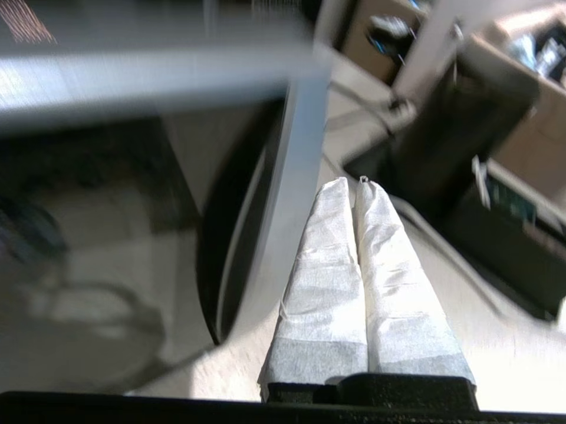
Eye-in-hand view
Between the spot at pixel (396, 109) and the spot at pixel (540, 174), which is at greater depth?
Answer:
The farther one is the spot at pixel (540, 174).
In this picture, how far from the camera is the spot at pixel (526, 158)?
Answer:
Maybe 170 centimetres.
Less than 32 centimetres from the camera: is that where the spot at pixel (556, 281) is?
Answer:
No
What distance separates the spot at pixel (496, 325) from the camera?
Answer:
I'd estimate 44 centimetres.
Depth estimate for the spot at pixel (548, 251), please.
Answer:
I'd say 42 centimetres.
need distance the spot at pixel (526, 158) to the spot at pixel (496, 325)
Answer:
~159 centimetres
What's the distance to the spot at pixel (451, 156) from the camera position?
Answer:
The camera is 47 centimetres from the spot at pixel (451, 156).
